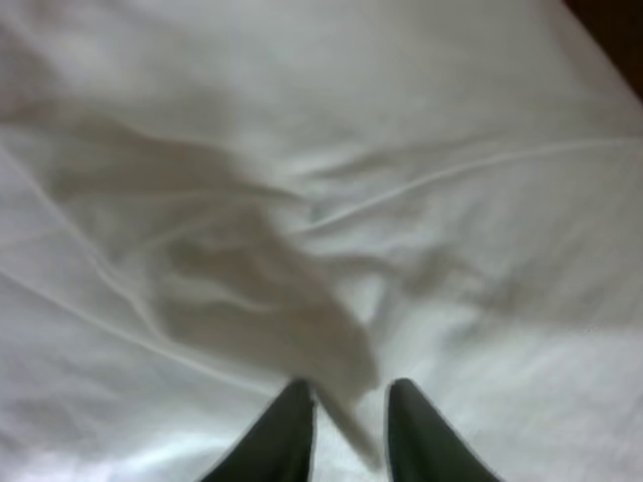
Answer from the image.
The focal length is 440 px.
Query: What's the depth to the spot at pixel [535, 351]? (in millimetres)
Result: ~115 millimetres
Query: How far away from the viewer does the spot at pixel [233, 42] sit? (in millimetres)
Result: ~112 millimetres
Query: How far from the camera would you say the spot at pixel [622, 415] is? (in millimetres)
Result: ~116 millimetres
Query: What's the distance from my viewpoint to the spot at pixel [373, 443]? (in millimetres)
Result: ~111 millimetres
